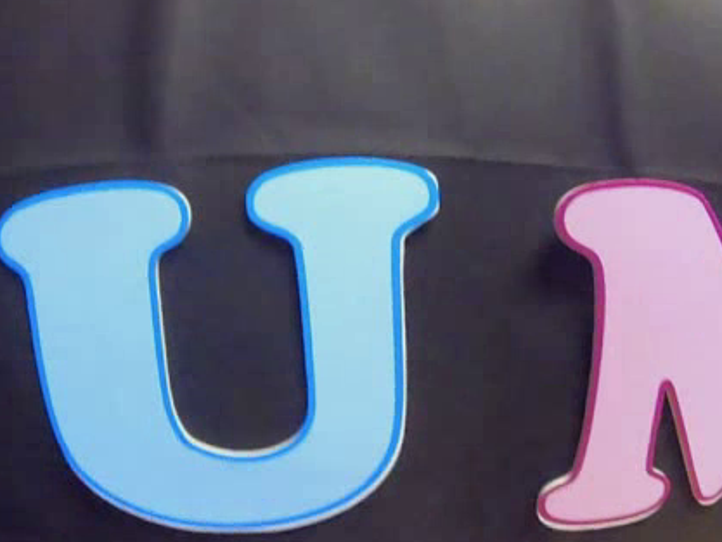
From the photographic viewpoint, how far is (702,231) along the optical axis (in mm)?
379

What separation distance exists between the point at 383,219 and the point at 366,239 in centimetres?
2.1

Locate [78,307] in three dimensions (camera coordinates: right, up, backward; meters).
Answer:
(-0.216, -0.025, -0.386)

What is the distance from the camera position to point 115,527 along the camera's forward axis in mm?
406

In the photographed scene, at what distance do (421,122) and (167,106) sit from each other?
0.189m

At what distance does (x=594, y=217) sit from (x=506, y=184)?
7.2 cm

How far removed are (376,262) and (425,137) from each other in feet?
0.362

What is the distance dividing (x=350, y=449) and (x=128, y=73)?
37.7 cm

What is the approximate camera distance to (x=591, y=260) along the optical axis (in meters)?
0.387

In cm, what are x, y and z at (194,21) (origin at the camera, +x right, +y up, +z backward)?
(-12.8, 23.2, -39.0)

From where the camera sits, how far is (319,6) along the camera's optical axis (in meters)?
0.394

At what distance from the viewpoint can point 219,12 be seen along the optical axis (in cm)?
39.1

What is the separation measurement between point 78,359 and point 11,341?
72 millimetres

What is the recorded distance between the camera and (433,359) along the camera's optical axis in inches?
15.77

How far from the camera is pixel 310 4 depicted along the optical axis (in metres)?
0.394

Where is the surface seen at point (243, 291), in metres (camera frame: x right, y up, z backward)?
(-0.085, -0.016, -0.394)

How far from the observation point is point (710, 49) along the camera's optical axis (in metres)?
0.382

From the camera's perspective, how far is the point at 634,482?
1.280ft
